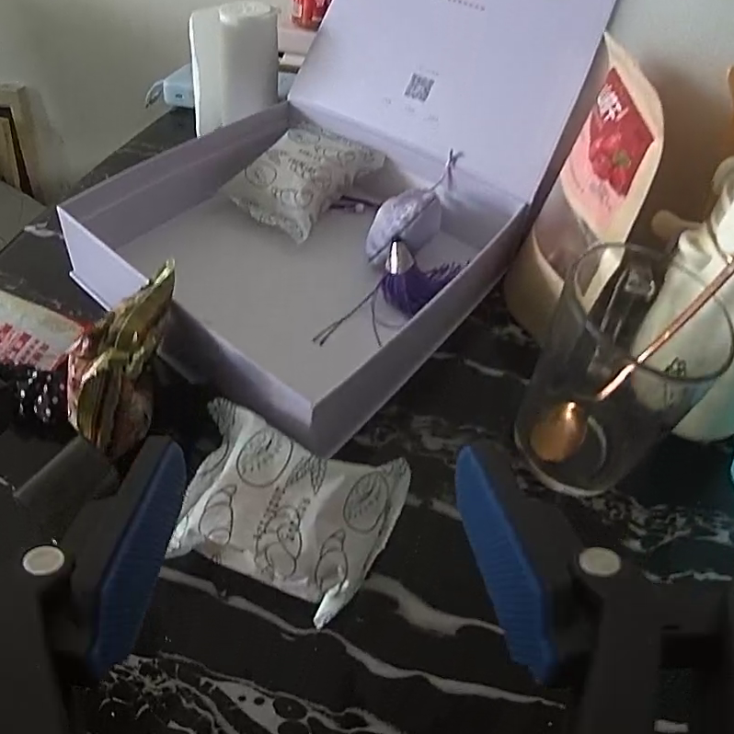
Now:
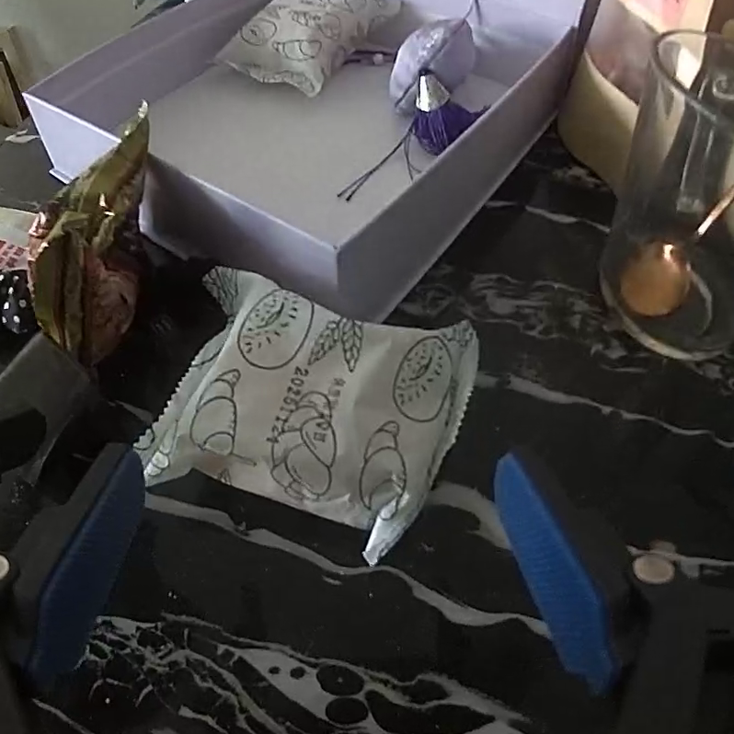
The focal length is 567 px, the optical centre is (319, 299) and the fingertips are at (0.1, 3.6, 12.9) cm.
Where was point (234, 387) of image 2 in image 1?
[232, 497]
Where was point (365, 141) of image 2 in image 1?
[339, 289]
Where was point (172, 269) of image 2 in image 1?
[178, 389]
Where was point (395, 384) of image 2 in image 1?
[346, 505]
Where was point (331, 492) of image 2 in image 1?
[294, 575]
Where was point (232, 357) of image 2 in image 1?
[231, 475]
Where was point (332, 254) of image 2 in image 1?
[310, 407]
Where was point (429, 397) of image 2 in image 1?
[368, 515]
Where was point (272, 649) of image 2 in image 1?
[241, 683]
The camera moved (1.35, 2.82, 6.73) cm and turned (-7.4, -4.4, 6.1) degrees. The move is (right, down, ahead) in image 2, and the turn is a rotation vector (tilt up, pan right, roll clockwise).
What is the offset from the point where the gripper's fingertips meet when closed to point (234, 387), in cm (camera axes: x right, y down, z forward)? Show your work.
Match in image 1: (232, 497)
Lens distortion: small
With the camera's turn undone = (232, 497) rotated by (7.4, 4.4, -6.1) degrees = (295, 422)
Disparity in x = 295 - 234 = 61 px
Pixels from centre = 295 - 319 = -24 px
Depth = (focal length * move right - pixels from centre * move ahead) / disparity = (567 * 1.35 - (-24) * 6.73) / 61 = (765.45 - (-161.52)) / 61 = 926.97 / 61 = 15.2 cm
Right of the camera = (x - centre x) * depth / focal length = (234 - 319) * 15.2 / 567 = -2.3 cm
Down from the camera = (y - centre y) * depth / focal length = (387 - 299) * 15.2 / 567 = 2.4 cm
From the fingertips = (right, down, depth) - fingertips = (-2.3, 2.4, 15.2) - (0.1, 3.6, 12.9) = (-2.4, -1.2, 2.3) cm
Between the fingers? no
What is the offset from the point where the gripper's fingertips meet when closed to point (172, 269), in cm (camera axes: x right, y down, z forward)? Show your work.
Match in image 1: (178, 389)
Lens distortion: small
With the camera's turn undone = (178, 389) rotated by (7.4, 4.4, -6.1) degrees = (231, 326)
Disparity in x = 231 - 172 = 59 px
Pixels from centre = 231 - 319 = -88 px
Depth = (focal length * move right - pixels from centre * move ahead) / disparity = (567 * 1.35 - (-88) * 6.73) / 59 = (765.45 - (-592.24)) / 59 = 1357.69 / 59 = 23.0 cm
Right of the camera = (x - centre x) * depth / focal length = (172 - 319) * 23.0 / 567 = -6.0 cm
Down from the camera = (y - centre y) * depth / focal length = (269 - 299) * 23.0 / 567 = -1.2 cm
From the fingertips = (right, down, depth) - fingertips = (-6.0, -1.2, 23.0) - (0.1, 3.6, 12.9) = (-6.1, -4.8, 10.1) cm
Between the fingers? no
